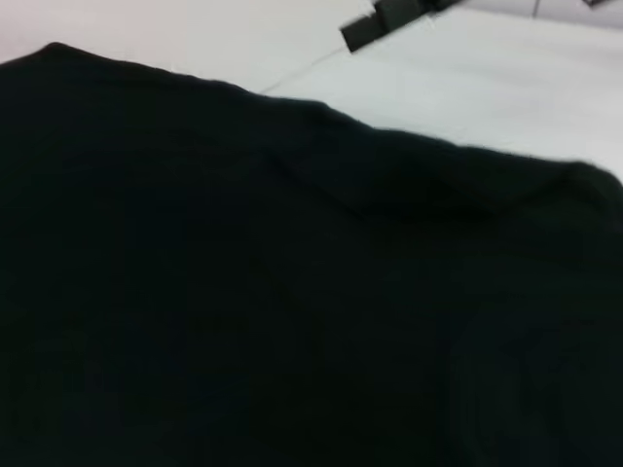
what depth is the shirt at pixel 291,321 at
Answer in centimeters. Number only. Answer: 34.4
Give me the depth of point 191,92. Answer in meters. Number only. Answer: 0.625
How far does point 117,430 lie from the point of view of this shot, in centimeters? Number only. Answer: 28.3
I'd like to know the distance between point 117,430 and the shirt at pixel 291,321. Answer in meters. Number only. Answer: 0.110
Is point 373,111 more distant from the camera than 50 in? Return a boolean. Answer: False
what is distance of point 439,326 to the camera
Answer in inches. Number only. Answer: 13.3
